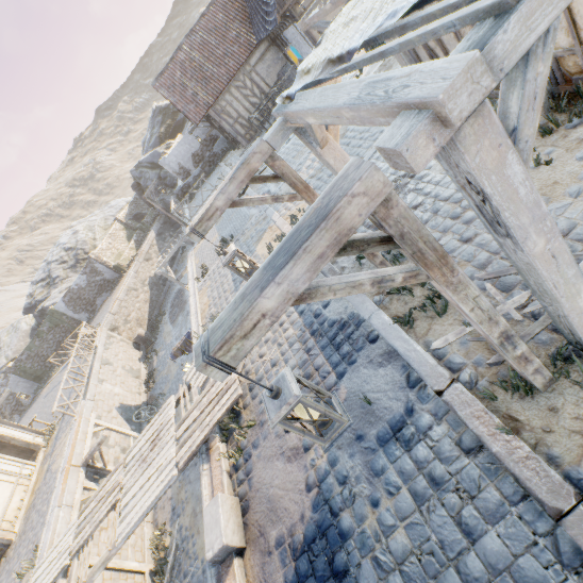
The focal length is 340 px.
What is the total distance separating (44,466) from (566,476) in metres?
19.6

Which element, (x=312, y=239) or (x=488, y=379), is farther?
(x=488, y=379)

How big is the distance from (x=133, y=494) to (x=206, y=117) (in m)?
20.5

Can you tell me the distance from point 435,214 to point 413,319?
2018 millimetres

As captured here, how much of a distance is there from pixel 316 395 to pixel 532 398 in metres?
2.41

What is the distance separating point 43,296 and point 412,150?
43944 mm

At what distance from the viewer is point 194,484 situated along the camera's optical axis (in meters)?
12.3

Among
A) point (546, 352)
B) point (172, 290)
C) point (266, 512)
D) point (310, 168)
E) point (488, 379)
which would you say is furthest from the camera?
point (172, 290)

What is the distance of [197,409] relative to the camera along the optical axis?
7513 millimetres

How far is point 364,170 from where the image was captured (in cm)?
176

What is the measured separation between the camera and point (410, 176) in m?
6.74

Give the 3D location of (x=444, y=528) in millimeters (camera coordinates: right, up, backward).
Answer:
(1463, -2265, -3303)

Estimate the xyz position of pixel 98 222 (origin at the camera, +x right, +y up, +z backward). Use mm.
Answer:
(-23197, 8293, -40733)

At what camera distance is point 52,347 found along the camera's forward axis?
102 ft

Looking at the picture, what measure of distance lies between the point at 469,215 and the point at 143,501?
8.16 metres

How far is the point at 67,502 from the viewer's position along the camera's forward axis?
11.4m

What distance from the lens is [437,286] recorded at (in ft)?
7.86

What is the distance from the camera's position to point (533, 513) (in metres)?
2.90

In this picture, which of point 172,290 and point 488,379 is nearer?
point 488,379

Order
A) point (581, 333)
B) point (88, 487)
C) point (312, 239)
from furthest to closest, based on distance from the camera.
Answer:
point (88, 487), point (581, 333), point (312, 239)

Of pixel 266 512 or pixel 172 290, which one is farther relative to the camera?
pixel 172 290

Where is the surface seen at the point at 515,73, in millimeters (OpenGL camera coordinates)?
(1212, 1180, -1823)

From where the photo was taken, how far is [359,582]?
11.8 ft
